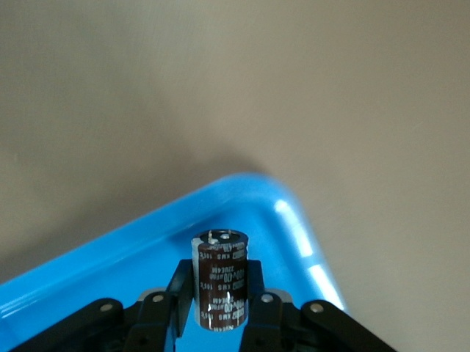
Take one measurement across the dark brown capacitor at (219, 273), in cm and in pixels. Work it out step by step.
Actual span ~ 5.1 cm
Opposite edges: (219, 229), (219, 331)
Span in pixels = 331 - 229 = 102 px
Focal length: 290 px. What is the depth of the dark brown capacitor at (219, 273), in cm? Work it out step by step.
Depth = focal length * actual span / span in pixels = 290 * 5.1 / 102 = 14.5 cm
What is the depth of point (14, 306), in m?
0.171
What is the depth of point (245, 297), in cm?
14.9
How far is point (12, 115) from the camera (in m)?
0.179
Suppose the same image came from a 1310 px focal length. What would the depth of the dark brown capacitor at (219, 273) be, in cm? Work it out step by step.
Depth = focal length * actual span / span in pixels = 1310 * 5.1 / 102 = 65.5 cm
